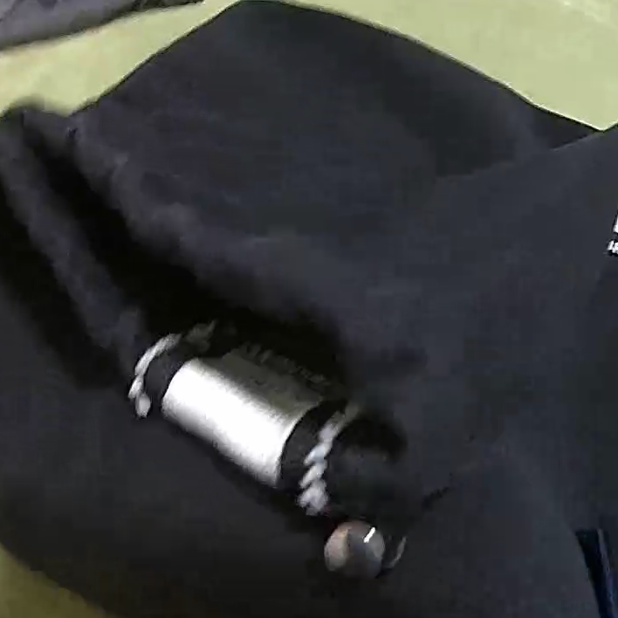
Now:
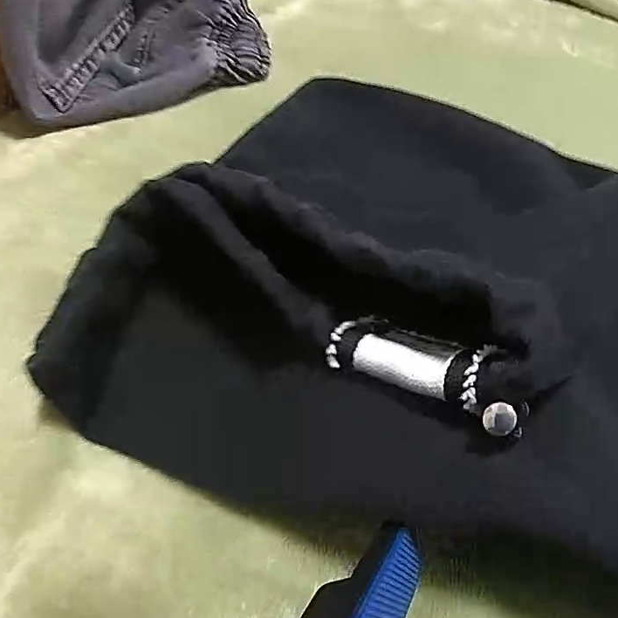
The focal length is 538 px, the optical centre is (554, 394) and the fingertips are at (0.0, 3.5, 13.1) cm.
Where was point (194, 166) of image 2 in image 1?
[19, 106]
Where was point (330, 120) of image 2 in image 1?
[252, 47]
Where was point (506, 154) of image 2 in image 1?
[461, 100]
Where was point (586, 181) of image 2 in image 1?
[553, 140]
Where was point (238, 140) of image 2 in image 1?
[137, 69]
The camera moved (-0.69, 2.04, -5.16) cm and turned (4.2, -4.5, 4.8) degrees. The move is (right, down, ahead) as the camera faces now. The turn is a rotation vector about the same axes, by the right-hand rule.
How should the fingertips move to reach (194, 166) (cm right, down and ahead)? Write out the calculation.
Match in image 1: (19, 106)
Lens distortion: too large to triangulate
Depth by eye ≈ 12.1 cm
Right of the camera ≈ -10.6 cm
Down from the camera ≈ -6.7 cm
Offset = (right, down, depth) - fingertips = (-10.6, -6.7, 12.1) - (0.0, 3.5, 13.1) = (-10.6, -10.2, -1.0) cm
Between the fingers? no
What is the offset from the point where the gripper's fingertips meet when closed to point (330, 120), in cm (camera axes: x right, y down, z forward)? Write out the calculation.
Match in image 1: (252, 47)
Lens distortion: too large to triangulate
Depth by eye ≈ 22.0 cm
Right of the camera ≈ -10.9 cm
Down from the camera ≈ -13.3 cm
Offset = (right, down, depth) - fingertips = (-10.9, -13.3, 22.0) - (0.0, 3.5, 13.1) = (-10.9, -16.8, 8.9) cm
Between the fingers? no
